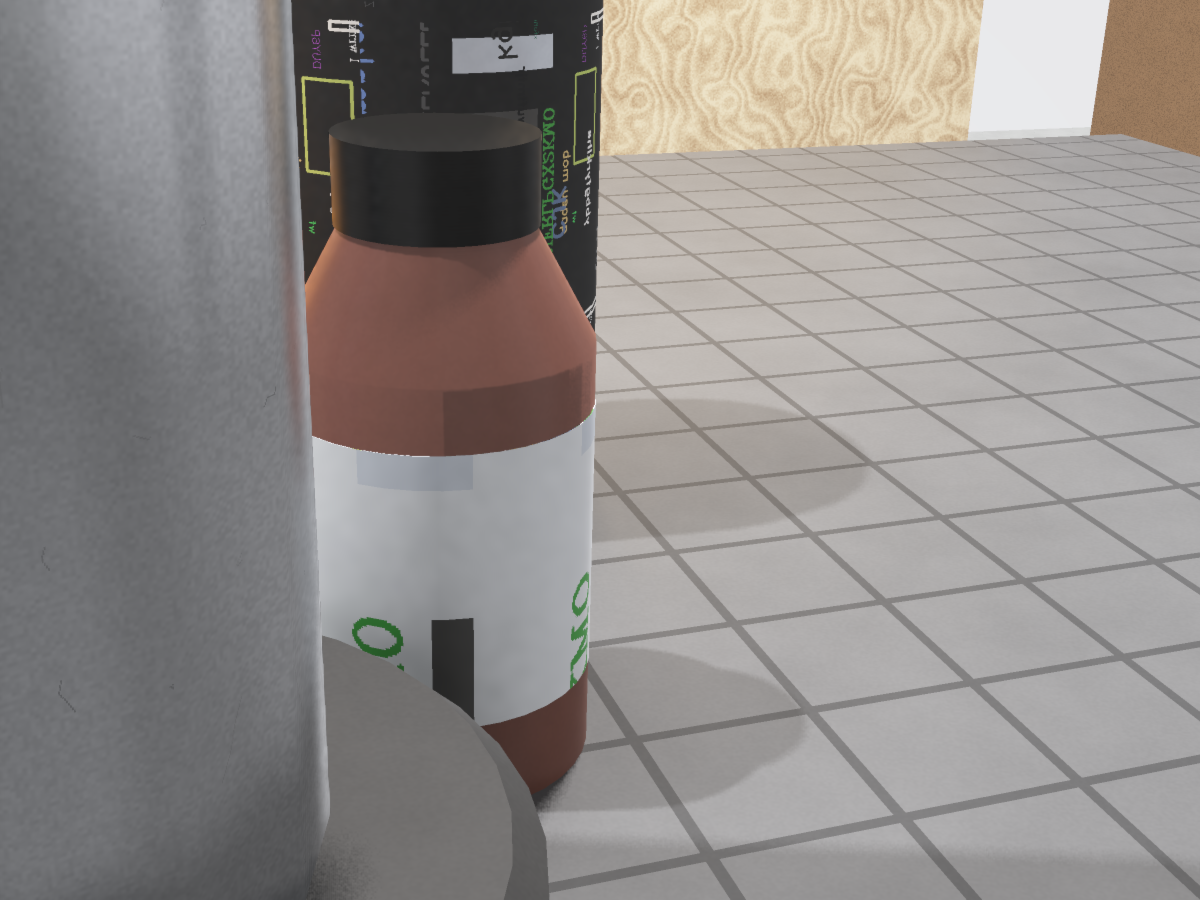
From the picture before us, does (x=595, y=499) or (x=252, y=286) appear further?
(x=595, y=499)

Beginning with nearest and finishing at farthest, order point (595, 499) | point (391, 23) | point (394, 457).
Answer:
point (394, 457), point (391, 23), point (595, 499)

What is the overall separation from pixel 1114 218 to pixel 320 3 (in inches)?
16.80

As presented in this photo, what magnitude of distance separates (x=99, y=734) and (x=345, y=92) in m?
0.174

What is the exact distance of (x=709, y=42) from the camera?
873 millimetres

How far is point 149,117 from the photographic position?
11.5 cm

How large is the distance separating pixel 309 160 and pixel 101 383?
17.4cm

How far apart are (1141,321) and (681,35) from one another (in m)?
0.450

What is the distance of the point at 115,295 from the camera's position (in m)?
0.117

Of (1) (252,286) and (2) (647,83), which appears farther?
(2) (647,83)

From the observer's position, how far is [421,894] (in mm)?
159

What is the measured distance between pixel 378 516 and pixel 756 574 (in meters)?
0.115

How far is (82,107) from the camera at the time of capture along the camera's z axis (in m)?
0.111

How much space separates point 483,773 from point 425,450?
49 millimetres

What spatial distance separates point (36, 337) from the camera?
0.375ft

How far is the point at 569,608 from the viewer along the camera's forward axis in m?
0.230

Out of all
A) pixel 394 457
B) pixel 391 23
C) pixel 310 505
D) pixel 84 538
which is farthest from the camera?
pixel 391 23

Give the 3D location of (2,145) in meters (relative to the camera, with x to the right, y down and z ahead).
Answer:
(-0.043, -0.022, 0.108)

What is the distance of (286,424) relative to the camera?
141 millimetres

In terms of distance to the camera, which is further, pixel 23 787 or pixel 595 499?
pixel 595 499

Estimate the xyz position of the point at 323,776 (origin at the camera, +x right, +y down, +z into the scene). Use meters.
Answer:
(-0.030, 0.036, 0.166)

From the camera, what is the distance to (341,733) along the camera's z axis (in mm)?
187

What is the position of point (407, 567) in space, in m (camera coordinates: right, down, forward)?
(-0.027, 0.017, 0.214)
